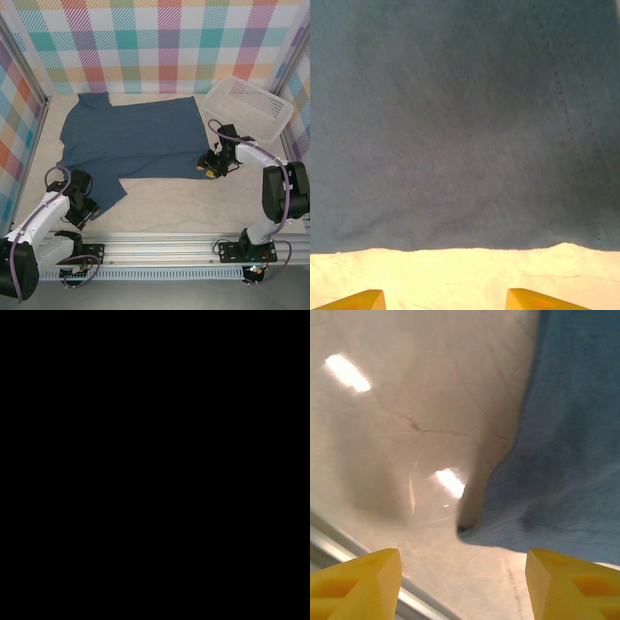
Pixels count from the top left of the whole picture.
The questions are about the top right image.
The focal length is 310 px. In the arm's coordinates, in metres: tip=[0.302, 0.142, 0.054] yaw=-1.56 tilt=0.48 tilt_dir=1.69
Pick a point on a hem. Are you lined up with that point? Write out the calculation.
Hem: pixel (618, 157)
Where the gripper would land: (493, 226)
Error right in the picture ≈ 0.037 m
Error up in the picture ≈ 0.039 m
Picture right, in the arm's axes = (cos(yaw), sin(yaw)) = (cos(-1.56), sin(-1.56)) = (0.011, -1.000)
Picture up, in the arm's axes = (-sin(yaw), cos(yaw)) = (1.000, 0.011)
Move = error right × picture right + error up × picture up = 0.037 × (0.011, -1.000) + 0.039 × (1.000, 0.011) = (0.039, -0.037) m
Target = tip + move = (0.302, 0.142) + (0.039, -0.037) = (0.341, 0.105) m
Length of the move = √(0.039² + (-0.037)²) = 0.054 m
Lined up (within 0.02 m)? 0.054 ≥ 0.02, so no
